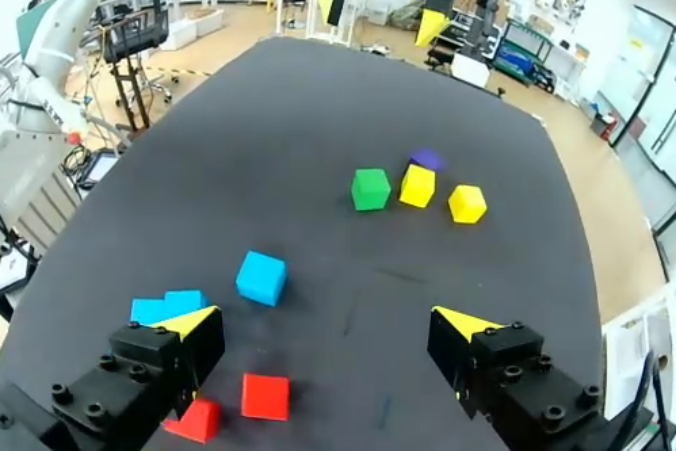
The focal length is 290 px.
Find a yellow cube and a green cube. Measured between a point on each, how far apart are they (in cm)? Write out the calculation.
Yellow cube: at (419, 180), depth ≈ 29.4 cm
Green cube: at (371, 187), depth ≈ 27.7 cm
Offset in the image plane ≈ 5.4 cm
Depth offset = 29.4 − 27.7 = 1.7 cm
Total distance = √(offset in the image plane² + depth offset²) = √(5.4² + 1.7²) = 5.7 cm
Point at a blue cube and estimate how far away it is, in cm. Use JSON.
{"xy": [260, 281], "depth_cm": 20.3}
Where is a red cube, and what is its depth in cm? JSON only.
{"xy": [263, 400], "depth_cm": 15.0}
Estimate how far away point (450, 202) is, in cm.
31.2
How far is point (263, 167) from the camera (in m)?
0.312
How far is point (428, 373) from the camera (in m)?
0.200
